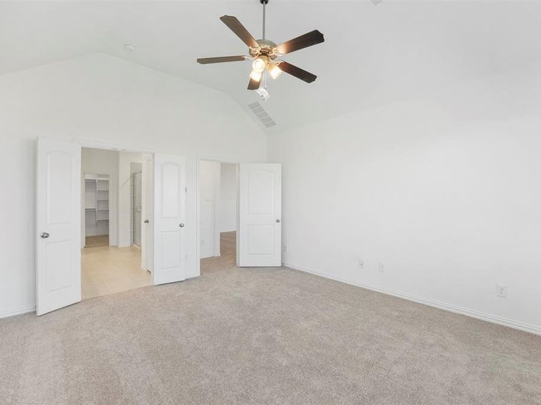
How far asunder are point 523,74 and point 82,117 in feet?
17.2

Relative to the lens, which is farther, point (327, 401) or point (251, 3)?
point (251, 3)

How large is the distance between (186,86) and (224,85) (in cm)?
64

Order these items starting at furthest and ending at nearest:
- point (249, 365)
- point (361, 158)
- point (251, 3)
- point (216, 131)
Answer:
point (216, 131), point (361, 158), point (251, 3), point (249, 365)

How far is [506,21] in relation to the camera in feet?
7.63

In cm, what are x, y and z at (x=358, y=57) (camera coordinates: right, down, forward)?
(108, -178, 321)

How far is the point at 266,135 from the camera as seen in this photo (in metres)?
5.74

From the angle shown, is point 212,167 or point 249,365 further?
point 212,167

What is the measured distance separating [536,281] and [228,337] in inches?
126

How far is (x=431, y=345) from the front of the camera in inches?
95.8

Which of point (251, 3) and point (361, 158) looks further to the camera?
point (361, 158)

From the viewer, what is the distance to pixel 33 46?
2.81 meters

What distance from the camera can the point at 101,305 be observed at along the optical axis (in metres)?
3.40

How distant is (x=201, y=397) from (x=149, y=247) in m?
3.43

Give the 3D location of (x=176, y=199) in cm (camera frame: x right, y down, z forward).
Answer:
(-153, -5, 439)

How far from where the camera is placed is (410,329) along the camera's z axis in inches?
108

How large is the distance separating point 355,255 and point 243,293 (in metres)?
1.83

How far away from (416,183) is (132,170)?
6848mm

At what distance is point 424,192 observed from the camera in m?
3.43

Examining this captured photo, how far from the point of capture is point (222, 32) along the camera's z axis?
3.18 metres

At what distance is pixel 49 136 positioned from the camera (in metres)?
3.39

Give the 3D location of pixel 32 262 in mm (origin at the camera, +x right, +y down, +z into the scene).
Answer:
(-2846, 724, 3288)

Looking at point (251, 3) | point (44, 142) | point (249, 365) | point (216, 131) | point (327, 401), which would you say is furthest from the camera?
point (216, 131)
